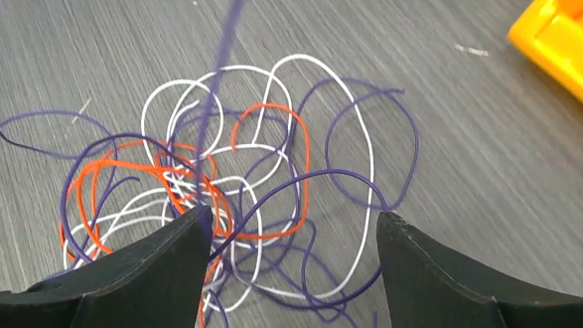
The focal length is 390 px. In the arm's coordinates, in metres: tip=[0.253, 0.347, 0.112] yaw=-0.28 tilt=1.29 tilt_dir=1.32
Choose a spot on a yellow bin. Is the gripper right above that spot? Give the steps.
Yellow bin: pixel (566, 31)
Spot straight below the gripper: (309, 267)
Offset right in the picture ≈ 0.154 m
Offset up in the picture ≈ 0.122 m
Picture right, in the arm's axes = (cos(yaw), sin(yaw)) = (cos(-0.28), sin(-0.28)) = (0.961, -0.276)
Picture up, in the arm's axes = (-sin(yaw), cos(yaw)) = (0.276, 0.961)
Move = offset right × picture right + offset up × picture up = 0.154 × (0.961, -0.276) + 0.122 × (0.276, 0.961) = (0.182, 0.075) m
New position = tip + move = (0.253, 0.347) + (0.182, 0.075) = (0.435, 0.422) m
Distance to move = √(0.182² + 0.075²) = 0.197 m
Lined up (within 0.02 m)? 0.197 ≥ 0.02, so no
